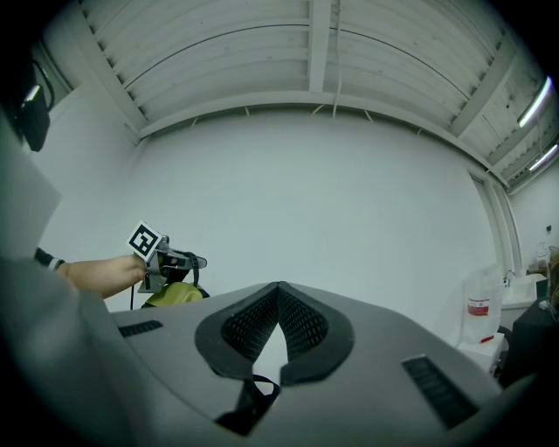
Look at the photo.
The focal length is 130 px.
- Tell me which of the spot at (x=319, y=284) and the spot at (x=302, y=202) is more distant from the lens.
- the spot at (x=302, y=202)
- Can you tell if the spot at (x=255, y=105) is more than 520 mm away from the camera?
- Yes.
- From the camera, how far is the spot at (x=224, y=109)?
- Its depth is about 822 mm.
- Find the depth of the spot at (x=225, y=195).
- It's roughly 667 mm from the lens.
